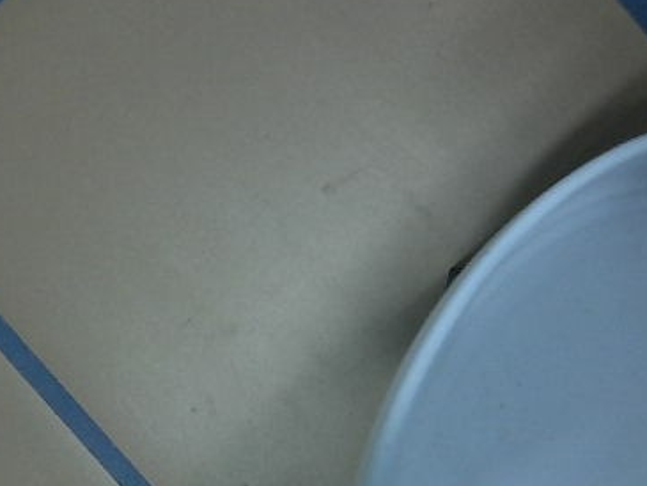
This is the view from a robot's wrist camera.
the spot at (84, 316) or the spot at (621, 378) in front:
the spot at (621, 378)
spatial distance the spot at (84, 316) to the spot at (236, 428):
0.07 m
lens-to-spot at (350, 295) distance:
0.26 m
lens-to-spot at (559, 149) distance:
0.25 m
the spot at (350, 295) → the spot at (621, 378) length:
0.09 m
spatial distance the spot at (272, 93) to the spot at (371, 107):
0.03 m
